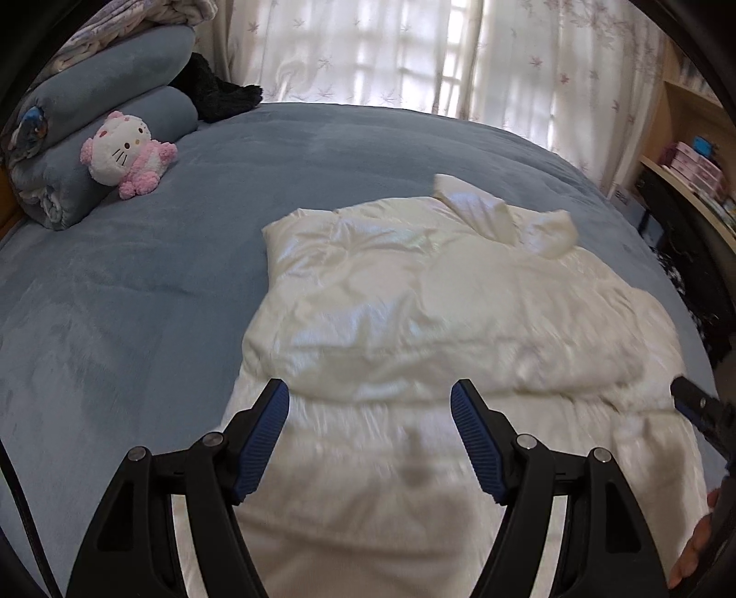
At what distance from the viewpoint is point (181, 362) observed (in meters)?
0.211

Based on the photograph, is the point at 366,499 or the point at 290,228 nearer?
the point at 366,499

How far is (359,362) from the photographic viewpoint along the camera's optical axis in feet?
0.586

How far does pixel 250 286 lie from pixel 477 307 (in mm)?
215

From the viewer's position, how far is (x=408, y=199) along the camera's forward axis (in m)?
0.315

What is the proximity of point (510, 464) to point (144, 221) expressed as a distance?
51.2 cm

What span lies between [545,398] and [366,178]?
1.349 feet

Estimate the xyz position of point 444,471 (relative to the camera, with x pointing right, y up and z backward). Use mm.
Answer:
(46, -93, -144)

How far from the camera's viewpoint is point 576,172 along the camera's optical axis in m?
0.750

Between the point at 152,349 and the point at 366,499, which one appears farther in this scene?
the point at 152,349

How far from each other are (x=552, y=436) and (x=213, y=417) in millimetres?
256

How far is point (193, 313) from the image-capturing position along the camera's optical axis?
0.799 ft

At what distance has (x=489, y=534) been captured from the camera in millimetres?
116

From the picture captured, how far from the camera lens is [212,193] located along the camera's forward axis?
0.382 metres

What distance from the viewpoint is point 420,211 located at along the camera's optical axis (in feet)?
1.000

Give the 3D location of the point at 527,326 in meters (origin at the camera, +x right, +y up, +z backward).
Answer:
(0.125, -0.011, -0.195)

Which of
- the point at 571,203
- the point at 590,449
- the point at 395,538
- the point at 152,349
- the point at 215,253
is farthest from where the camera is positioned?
the point at 571,203
